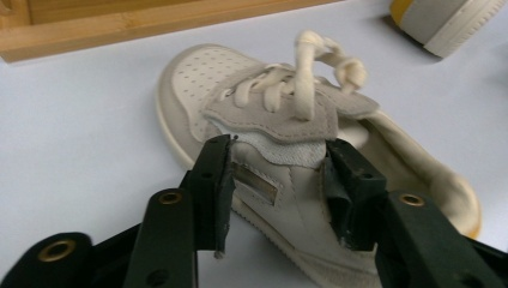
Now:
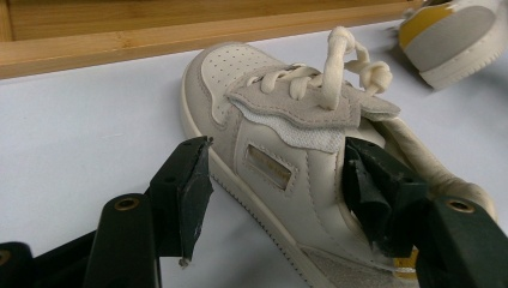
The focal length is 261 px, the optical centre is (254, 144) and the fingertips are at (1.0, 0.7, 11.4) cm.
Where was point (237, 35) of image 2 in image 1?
[236, 11]
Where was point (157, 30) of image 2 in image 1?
[158, 10]
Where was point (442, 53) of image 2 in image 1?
[435, 20]
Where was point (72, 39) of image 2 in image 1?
[81, 21]
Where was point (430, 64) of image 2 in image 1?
[427, 35]
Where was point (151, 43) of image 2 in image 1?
[152, 23]
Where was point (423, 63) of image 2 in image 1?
[420, 36]
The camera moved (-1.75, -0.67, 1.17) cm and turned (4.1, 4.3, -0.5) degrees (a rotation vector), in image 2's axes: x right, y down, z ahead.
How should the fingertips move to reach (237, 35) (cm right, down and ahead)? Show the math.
Match in image 1: (236, 11)
Lens distortion: small
Without the rotation = (236, 11) rotated by (-4.1, -4.3, 0.5) degrees = (218, 33)
Parallax in x = 218 - 237 = -19 px
Pixels from centre = 218 - 254 = -36 px
Depth = (focal length × move right - pixels from centre × move ahead) / parallax = (261 × (-1.75) - (-36) × 1.17) / (-19) = (-456.75 - (-42.12)) / (-19) = -414.63 / (-19) = 21.8 cm
Right of the camera = (x - centre x) × depth / focal length = (237 - 254) × 21.8 / 261 = -1.4 cm
Down from the camera = (y - centre y) × depth / focal length = (35 - 144) × 21.8 / 261 = -9.1 cm
From the fingertips = (right, down, depth) - fingertips = (-1.4, -9.1, 21.8) - (1.0, 0.7, 11.4) = (-2.4, -9.8, 10.4) cm
Between the fingers? no
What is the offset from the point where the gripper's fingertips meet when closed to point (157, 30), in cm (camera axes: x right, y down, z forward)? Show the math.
Match in image 1: (158, 10)
Lens distortion: small
Without the rotation = (158, 10) rotated by (-4.1, -4.3, 0.5) degrees = (140, 28)
Parallax in x = 140 - 157 = -17 px
Pixels from centre = 140 - 254 = -114 px
Depth = (focal length × move right - pixels from centre × move ahead) / parallax = (261 × (-1.75) - (-114) × 1.17) / (-17) = (-456.75 - (-133.38)) / (-17) = -323.37 / (-17) = 19.0 cm
Right of the camera = (x - centre x) × depth / focal length = (157 - 254) × 19.0 / 261 = -7.1 cm
Down from the camera = (y - centre y) × depth / focal length = (30 - 144) × 19.0 / 261 = -8.3 cm
From the fingertips = (right, down, depth) - fingertips = (-7.1, -8.3, 19.0) - (1.0, 0.7, 11.4) = (-8.1, -9.0, 7.6) cm
Between the fingers? no
